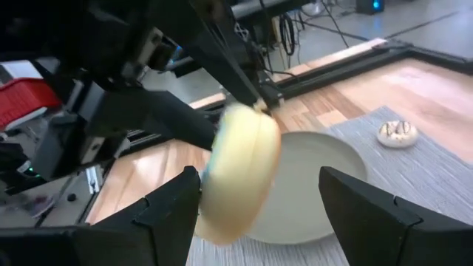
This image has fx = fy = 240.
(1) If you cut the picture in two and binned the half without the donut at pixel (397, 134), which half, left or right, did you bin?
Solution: left
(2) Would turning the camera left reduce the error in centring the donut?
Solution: no
